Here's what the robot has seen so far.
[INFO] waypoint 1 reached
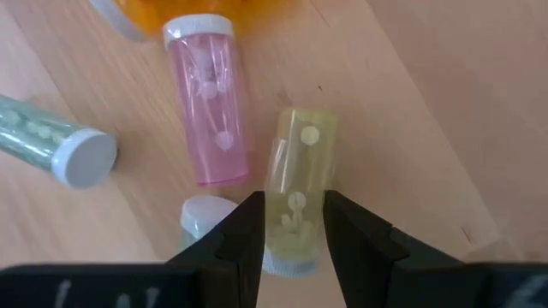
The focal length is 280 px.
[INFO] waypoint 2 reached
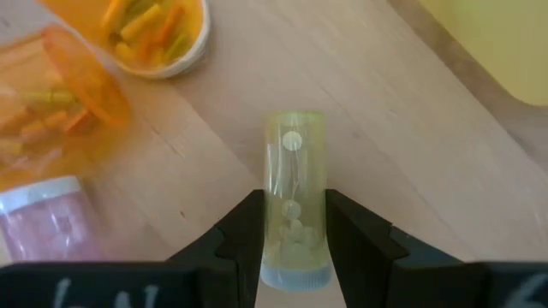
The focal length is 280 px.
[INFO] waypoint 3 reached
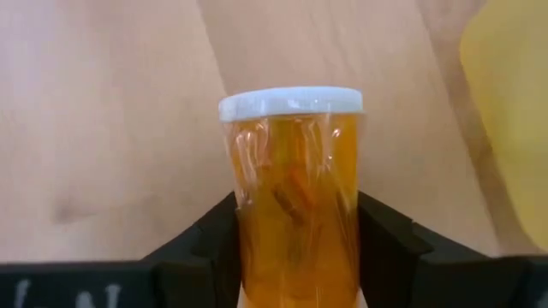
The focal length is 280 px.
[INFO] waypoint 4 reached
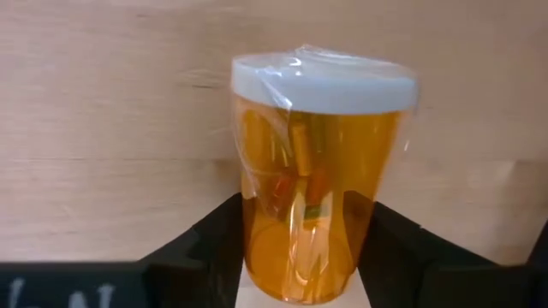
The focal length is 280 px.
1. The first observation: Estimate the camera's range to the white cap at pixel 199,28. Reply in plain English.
I'd estimate 3.8 inches.
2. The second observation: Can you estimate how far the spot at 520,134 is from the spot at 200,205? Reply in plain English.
It comes to 5.4 inches.
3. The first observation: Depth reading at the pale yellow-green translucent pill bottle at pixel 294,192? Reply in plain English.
It's roughly 4.2 inches from the lens.
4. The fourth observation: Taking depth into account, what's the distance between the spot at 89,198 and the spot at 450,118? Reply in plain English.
My estimate is 5.3 inches.
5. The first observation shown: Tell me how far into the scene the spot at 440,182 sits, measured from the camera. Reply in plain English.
The camera is 4.5 inches from the spot at 440,182.
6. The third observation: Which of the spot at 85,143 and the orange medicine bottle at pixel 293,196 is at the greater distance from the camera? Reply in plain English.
The spot at 85,143, by depth.
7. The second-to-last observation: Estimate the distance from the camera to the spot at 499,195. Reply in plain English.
About 4.8 inches.
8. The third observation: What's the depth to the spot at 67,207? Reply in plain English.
I'd estimate 5.0 inches.
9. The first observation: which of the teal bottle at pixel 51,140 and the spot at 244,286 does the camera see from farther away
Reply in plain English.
The farther one is the teal bottle at pixel 51,140.
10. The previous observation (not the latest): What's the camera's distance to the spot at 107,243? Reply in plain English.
Around 4.9 inches.
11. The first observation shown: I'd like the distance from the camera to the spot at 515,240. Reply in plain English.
The camera is 4.5 inches from the spot at 515,240.
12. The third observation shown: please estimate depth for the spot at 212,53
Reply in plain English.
It's about 4.8 inches away.
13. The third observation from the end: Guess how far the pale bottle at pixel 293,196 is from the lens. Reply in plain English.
Roughly 4.1 inches from the viewpoint.
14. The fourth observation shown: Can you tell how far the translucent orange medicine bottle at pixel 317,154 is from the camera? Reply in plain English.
Depth: 3.1 inches.
